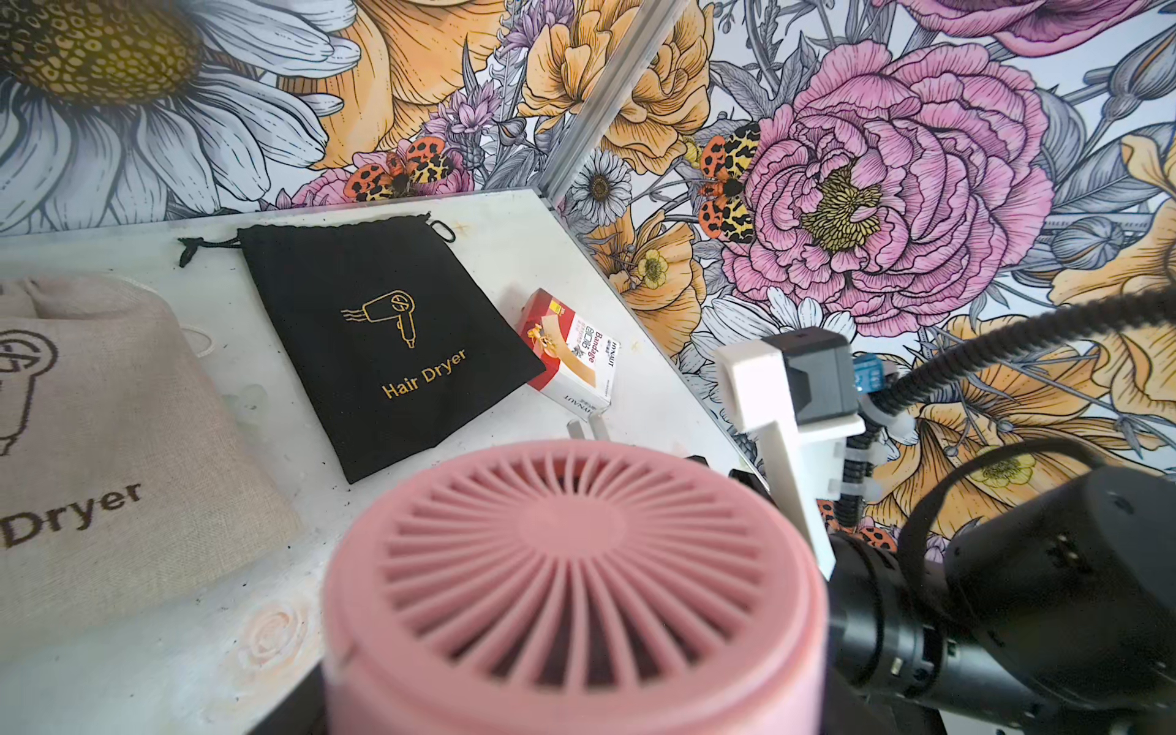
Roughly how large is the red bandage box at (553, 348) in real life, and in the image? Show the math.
True size ≈ 13.6 cm
Opposite edges: (518, 325), (612, 388)
Size in the image = √((612 − 518)² + (388 − 325)²) = 113 px
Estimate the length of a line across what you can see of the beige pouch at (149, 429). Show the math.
True size ≈ 18.5 cm
Opposite edges: (149, 292), (149, 604)
Size in the image = 604 − 292 = 312 px
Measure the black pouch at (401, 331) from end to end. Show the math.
True size ≈ 24.1 cm
Opposite edges: (351, 225), (450, 433)
Size in the image = √((450 − 351)² + (433 − 225)²) = 230 px
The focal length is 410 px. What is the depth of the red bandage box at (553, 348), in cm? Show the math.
Distance = focal length × true size ÷ size in the image = 410 × 13.6 ÷ 113 = 49.3 cm
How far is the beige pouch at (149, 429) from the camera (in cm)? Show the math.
Distance = focal length × true size ÷ size in the image = 410 × 18.5 ÷ 312 = 24.3 cm
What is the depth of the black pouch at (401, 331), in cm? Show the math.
Distance = focal length × true size ÷ size in the image = 410 × 24.1 ÷ 230 = 43.0 cm
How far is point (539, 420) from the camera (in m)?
0.480
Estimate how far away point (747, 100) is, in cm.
58.4
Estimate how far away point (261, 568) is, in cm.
28.2
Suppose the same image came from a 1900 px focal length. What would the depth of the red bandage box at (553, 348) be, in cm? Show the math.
Distance = focal length × true size ÷ size in the image = 1900 × 13.6 ÷ 113 = 228.7 cm
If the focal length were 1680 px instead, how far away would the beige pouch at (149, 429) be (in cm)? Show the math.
Distance = focal length × true size ÷ size in the image = 1680 × 18.5 ÷ 312 = 99.6 cm
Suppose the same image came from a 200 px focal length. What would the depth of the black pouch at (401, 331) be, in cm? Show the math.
Distance = focal length × true size ÷ size in the image = 200 × 24.1 ÷ 230 = 21.0 cm
